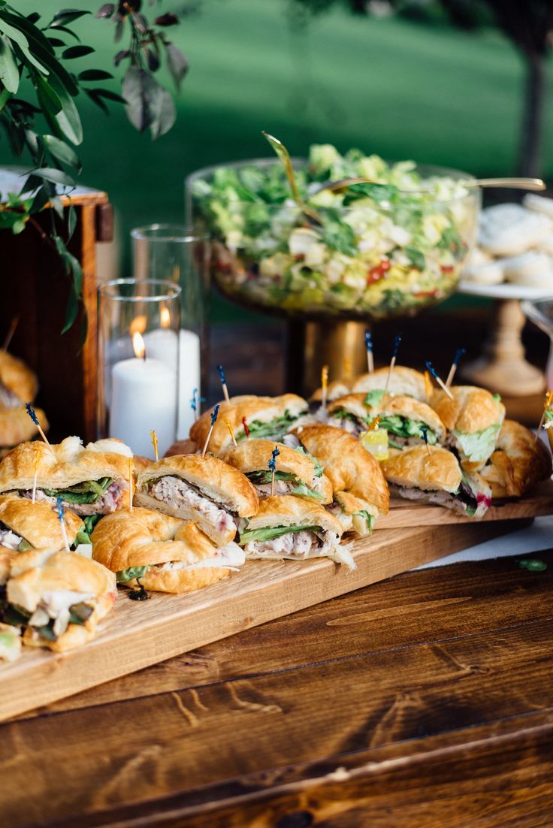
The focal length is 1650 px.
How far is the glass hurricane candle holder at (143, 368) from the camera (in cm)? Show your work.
Edge pixels: (141, 279), (139, 456)
True size ≈ 20.1 cm
Size in the image = √((141 - 139)² + (456 - 279)²) = 177 px
Distance = focal length × true size / size in the image = 1650 × 20.1 / 177 = 187.4 cm
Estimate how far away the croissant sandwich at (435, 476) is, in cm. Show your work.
Edge pixels: (380, 462), (491, 492)
True size ≈ 12.0 cm
Size in the image = √((491 - 380)² + (492 - 462)²) = 115 px
Distance = focal length × true size / size in the image = 1650 × 12.0 / 115 = 172.2 cm
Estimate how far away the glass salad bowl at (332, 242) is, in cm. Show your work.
Edge pixels: (187, 219), (475, 240)
True size ≈ 34.9 cm
Size in the image = √((475 - 187)² + (240 - 219)²) = 289 px
Distance = focal length × true size / size in the image = 1650 × 34.9 / 289 = 199.3 cm
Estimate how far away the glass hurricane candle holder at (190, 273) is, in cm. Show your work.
Edge pixels: (168, 224), (180, 439)
True size ≈ 26.4 cm
Size in the image = √((180 - 168)² + (439 - 224)²) = 215 px
Distance = focal length × true size / size in the image = 1650 × 26.4 / 215 = 202.6 cm
